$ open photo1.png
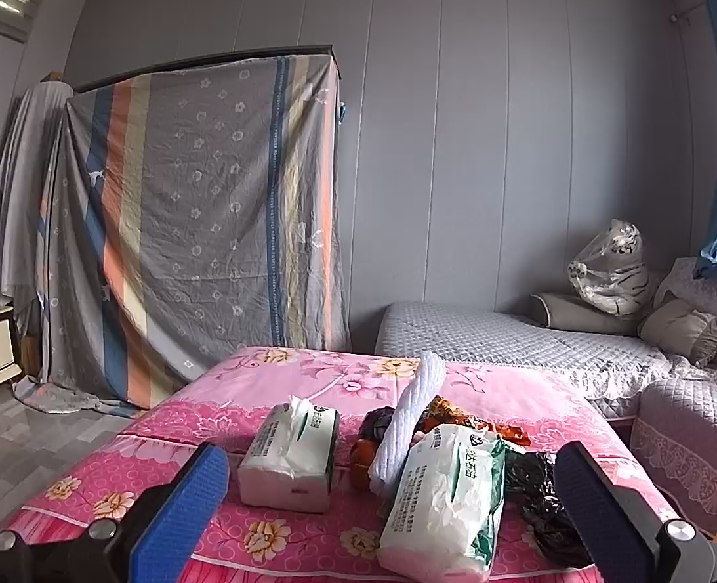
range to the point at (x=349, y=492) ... 1.3 ft
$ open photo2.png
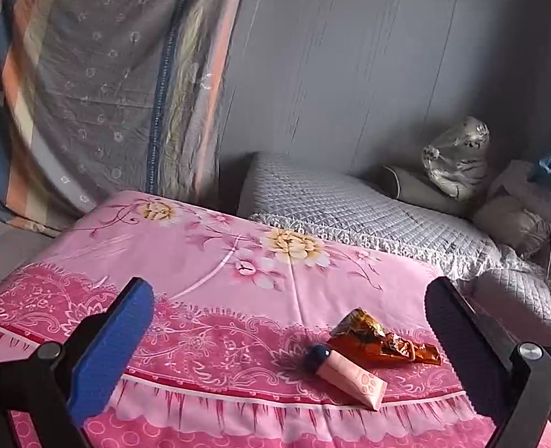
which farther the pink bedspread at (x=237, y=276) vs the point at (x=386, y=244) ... the point at (x=386, y=244)
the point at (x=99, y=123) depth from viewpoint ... 4.2 ft
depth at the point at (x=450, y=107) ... 6.3 ft
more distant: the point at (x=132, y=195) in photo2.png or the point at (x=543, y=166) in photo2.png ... the point at (x=543, y=166) in photo2.png
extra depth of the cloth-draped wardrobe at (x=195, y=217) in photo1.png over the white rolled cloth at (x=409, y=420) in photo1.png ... 4.2 ft
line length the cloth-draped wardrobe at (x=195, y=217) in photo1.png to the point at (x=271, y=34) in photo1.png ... 4.1 ft
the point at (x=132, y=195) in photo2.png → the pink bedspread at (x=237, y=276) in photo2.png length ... 1.0 ft
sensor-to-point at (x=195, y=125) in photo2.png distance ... 4.4 ft
